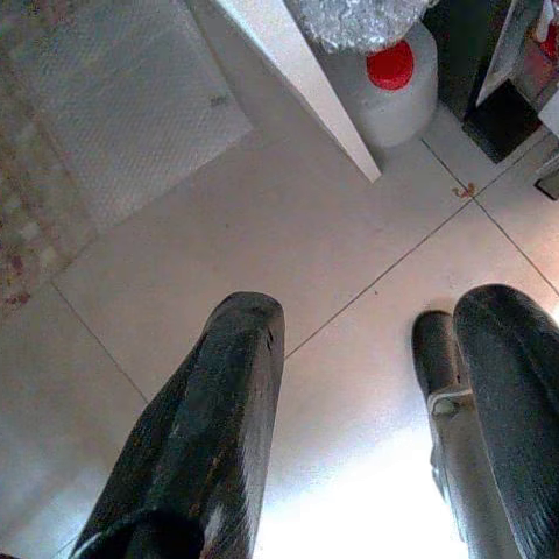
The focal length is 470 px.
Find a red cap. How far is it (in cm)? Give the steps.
Location: (390, 69)
Opposite edges: (369, 79), (414, 59)
Apparent span = sqrt((414 - 369)^2 + (79 - 59)^2) = 49 px
Physical span ≈ 4.5 cm
Depth = focal length * physical span / apparent span = 470 * 4.5 / 49 = 43.2 cm
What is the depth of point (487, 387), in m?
0.09
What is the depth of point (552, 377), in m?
0.07
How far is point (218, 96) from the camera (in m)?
0.67
